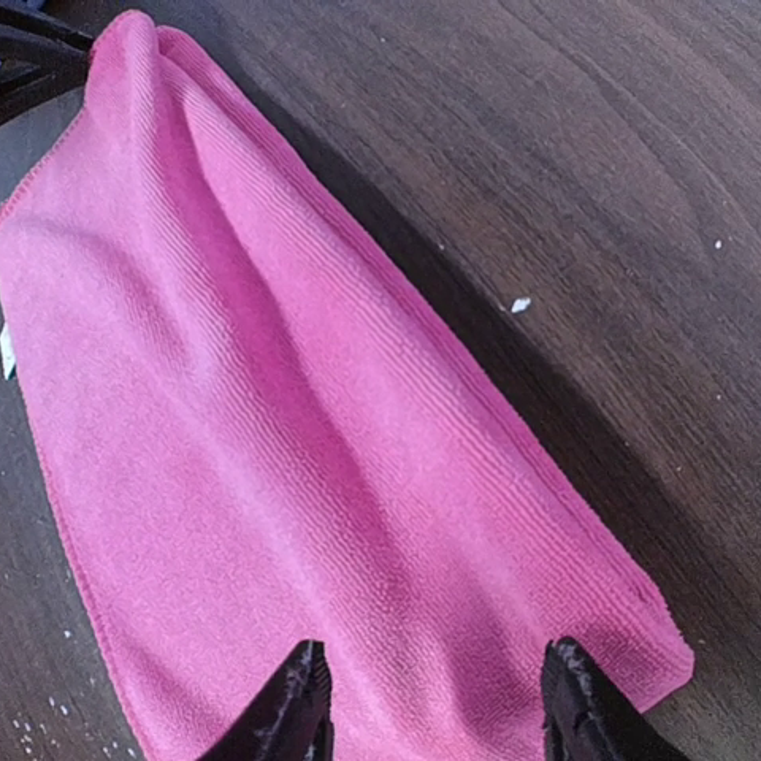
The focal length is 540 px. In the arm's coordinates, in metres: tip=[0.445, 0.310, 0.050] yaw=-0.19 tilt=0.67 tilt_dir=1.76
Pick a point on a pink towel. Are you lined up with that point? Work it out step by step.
Pink towel: at (281, 458)
Where the gripper would land if lowered straight down: (460, 639)
Error right in the image ≈ -0.040 m
Error up in the image ≈ 0.041 m
Image right, in the arm's axes = (cos(yaw), sin(yaw)) = (cos(-0.19), sin(-0.19)) = (0.982, -0.189)
Image up, in the arm's axes = (-sin(yaw), cos(yaw)) = (0.189, 0.982)
Move = error right × image right + error up × image up = -0.040 × (0.982, -0.189) + 0.041 × (0.189, 0.982) = (-0.032, 0.048) m
Target = tip + move = (0.445, 0.310) + (-0.032, 0.048) = (0.413, 0.358) m
Distance to move = √((-0.032)² + 0.048²) = 0.058 m
Lined up (within 0.02 m)? 0.058 ≥ 0.02, so no
